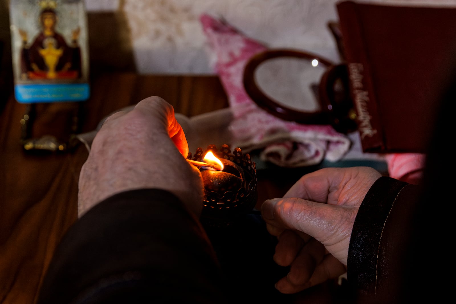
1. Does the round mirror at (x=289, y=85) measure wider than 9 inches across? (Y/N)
N.
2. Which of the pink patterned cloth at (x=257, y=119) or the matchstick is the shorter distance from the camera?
The matchstick.
